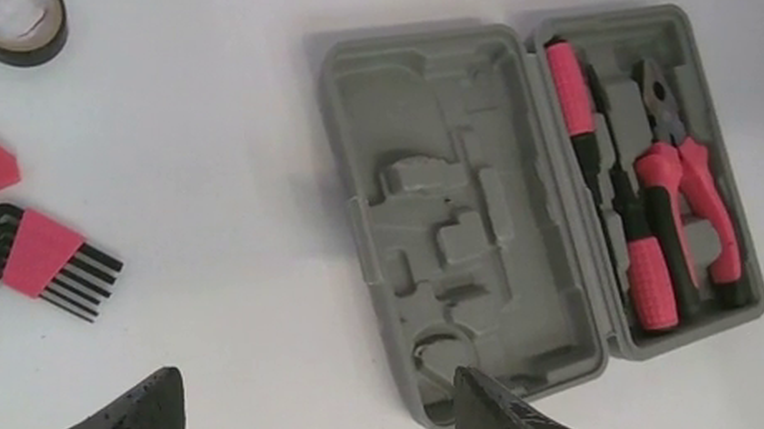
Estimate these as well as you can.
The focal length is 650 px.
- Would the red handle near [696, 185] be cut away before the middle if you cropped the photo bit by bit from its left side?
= no
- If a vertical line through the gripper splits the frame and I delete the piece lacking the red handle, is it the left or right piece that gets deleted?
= left
